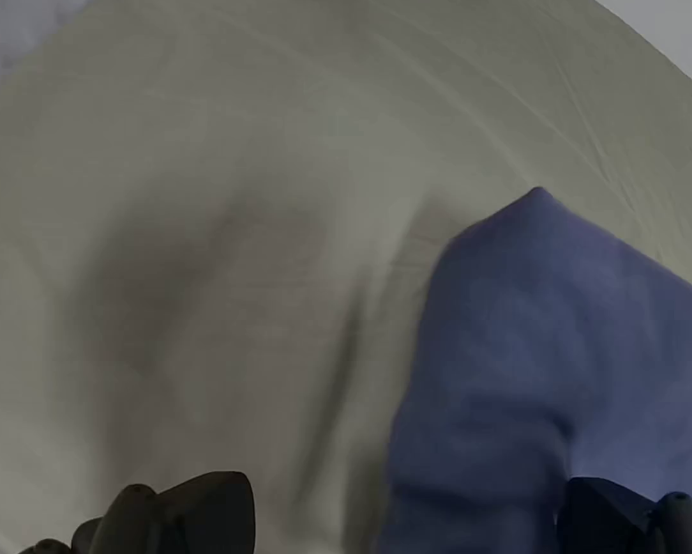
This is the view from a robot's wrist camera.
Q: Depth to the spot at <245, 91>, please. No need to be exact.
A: 199 millimetres.
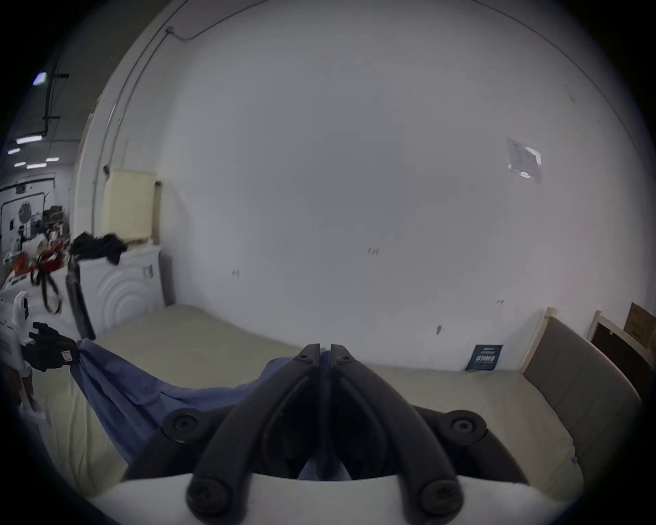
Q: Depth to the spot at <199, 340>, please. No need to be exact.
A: 706 millimetres.
